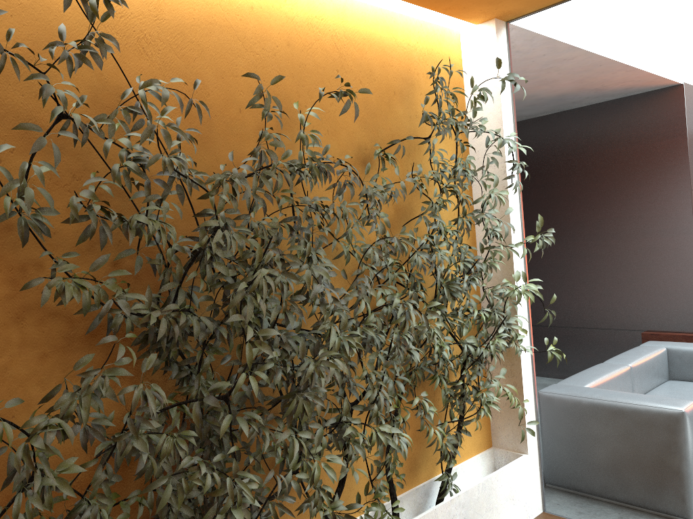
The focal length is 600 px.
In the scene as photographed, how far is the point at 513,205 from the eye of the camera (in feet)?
11.8

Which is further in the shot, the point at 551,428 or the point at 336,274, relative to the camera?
the point at 551,428

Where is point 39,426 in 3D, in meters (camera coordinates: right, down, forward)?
(-0.80, 0.44, 1.56)

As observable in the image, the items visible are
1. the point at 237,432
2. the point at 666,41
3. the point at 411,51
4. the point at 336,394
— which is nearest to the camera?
the point at 237,432

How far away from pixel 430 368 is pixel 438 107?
54.6 inches

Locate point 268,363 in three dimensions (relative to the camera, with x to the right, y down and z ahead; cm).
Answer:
(-26, 35, 203)

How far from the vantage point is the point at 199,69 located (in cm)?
246

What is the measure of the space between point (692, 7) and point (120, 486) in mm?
6641

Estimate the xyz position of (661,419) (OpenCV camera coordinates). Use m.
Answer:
(1.81, 0.92, 3.46)

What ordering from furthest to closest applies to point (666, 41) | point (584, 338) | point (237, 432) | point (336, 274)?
point (584, 338)
point (666, 41)
point (336, 274)
point (237, 432)

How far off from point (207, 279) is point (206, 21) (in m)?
1.13

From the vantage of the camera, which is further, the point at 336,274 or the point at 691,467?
the point at 691,467

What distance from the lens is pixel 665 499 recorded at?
347 centimetres

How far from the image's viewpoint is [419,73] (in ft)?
11.2

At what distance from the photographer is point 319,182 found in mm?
2873

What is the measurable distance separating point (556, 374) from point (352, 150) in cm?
490

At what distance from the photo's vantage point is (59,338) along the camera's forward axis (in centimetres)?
205

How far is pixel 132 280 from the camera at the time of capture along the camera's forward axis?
2.23 m

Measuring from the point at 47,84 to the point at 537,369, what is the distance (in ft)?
20.9

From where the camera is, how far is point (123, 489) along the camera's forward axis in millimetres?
2179

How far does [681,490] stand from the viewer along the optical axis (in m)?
3.41

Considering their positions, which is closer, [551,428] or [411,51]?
[411,51]

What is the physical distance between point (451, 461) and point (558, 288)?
401 centimetres
